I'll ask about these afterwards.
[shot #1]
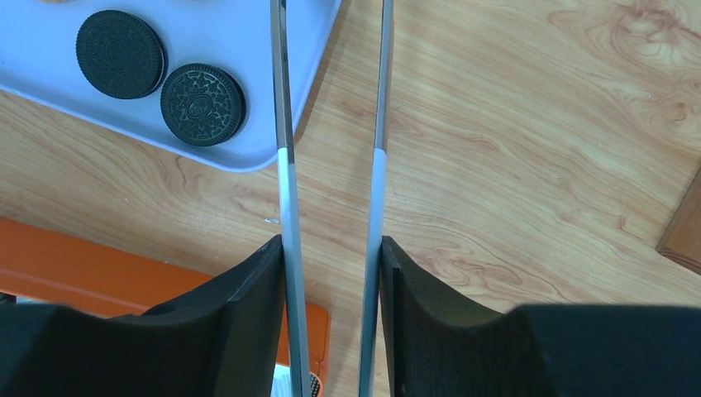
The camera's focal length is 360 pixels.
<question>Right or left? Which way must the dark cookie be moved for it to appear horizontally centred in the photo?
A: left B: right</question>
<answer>B</answer>
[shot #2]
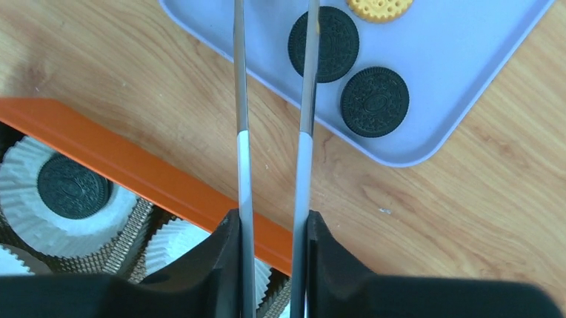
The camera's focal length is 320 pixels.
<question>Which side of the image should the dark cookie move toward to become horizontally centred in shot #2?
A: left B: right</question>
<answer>A</answer>
